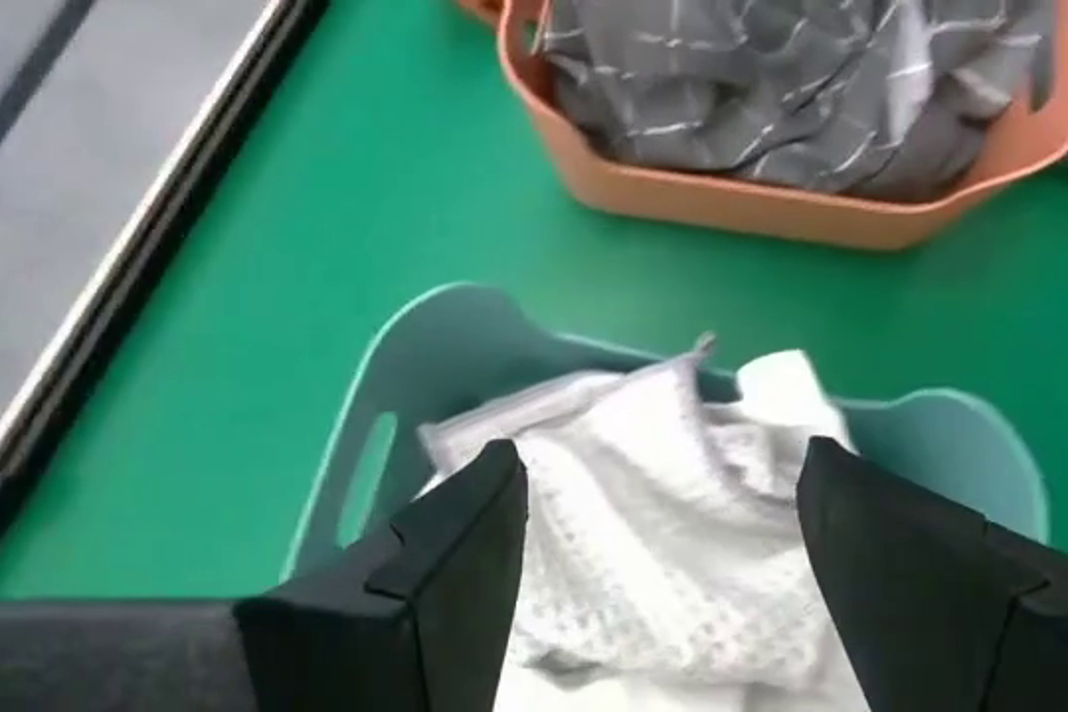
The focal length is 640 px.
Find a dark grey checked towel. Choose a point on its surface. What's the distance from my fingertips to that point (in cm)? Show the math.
Where the fingertips would meet: pixel (660, 475), depth: about 11.0 cm
Dark grey checked towel: pixel (821, 95), depth: about 33.0 cm
Ahead = object depth - fingertip depth = 33.0 - 11.0 = 22.0 cm
Right of the fingertips: about 10.4 cm
Down from the fingertips: about -15.7 cm
Straight-line distance = sqrt(ahead^2 + right^2 + down^2) = sqrt(22.0^2 + 10.4^2 + (-15.7)^2) = 29.0 cm
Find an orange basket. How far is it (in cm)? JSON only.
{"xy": [711, 200], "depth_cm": 35.4}
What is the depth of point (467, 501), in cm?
7.9
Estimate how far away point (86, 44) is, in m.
1.577
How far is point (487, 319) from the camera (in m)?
0.316
